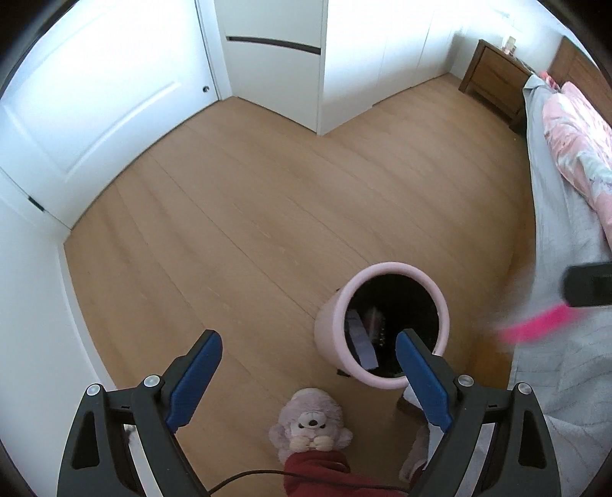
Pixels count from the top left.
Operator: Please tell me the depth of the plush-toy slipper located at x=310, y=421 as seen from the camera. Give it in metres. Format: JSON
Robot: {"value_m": 0.376}
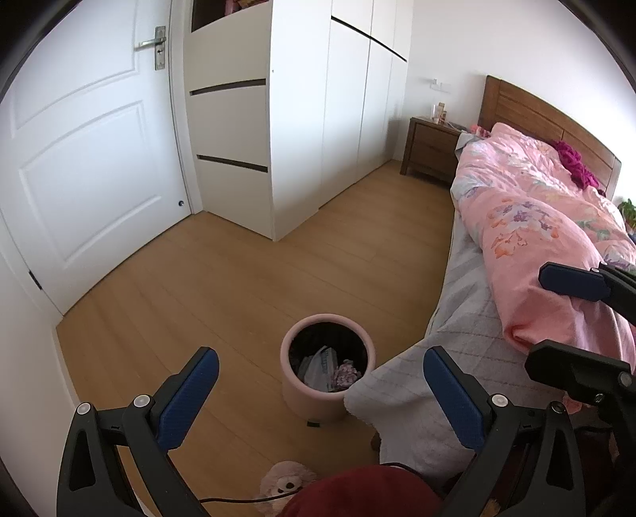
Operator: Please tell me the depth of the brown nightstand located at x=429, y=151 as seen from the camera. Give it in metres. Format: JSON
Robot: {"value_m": 1.474}
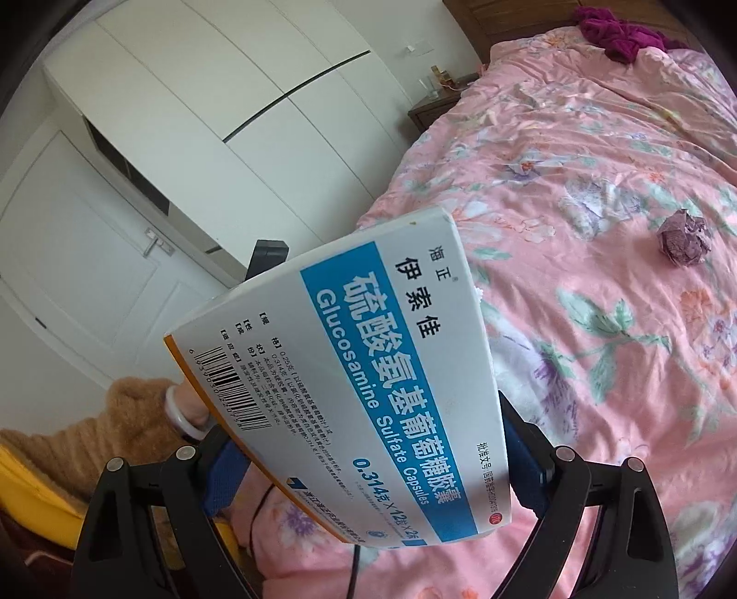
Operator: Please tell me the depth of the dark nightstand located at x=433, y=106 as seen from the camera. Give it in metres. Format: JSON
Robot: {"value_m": 1.229}
